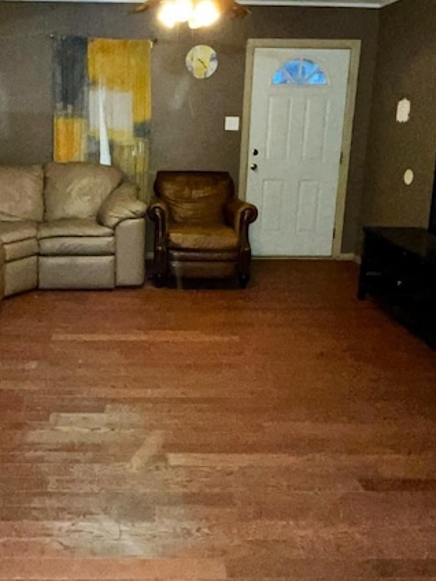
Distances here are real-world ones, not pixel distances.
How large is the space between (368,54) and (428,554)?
432cm

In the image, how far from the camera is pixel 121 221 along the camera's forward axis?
4.16m

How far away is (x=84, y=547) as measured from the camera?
186cm

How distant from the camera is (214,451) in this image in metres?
2.42

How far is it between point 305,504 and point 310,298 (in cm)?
240

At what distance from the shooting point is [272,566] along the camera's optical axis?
1895 millimetres

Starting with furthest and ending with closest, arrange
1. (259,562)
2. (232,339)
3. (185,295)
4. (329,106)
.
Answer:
(329,106)
(185,295)
(232,339)
(259,562)

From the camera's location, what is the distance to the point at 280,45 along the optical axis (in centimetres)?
486

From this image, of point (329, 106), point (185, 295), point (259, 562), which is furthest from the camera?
point (329, 106)

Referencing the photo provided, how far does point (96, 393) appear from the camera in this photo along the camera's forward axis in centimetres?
275

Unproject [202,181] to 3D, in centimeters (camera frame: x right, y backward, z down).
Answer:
(-16, -491, -102)

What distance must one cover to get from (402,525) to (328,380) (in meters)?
1.04

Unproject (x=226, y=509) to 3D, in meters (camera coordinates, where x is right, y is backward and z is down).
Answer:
(0.01, -2.11, 0.78)

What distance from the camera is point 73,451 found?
90.8 inches

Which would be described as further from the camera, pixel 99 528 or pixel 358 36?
pixel 358 36

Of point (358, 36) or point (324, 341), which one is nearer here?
point (324, 341)

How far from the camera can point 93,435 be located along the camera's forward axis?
2.43 metres

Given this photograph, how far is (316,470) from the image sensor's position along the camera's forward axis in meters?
2.38

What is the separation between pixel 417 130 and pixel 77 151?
288 cm

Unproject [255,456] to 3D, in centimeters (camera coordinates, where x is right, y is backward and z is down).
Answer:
(14, -241, 68)

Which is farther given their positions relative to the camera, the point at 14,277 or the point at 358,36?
the point at 358,36

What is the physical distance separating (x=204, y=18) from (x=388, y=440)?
243 centimetres

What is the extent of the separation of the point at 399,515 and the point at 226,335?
1.62 metres
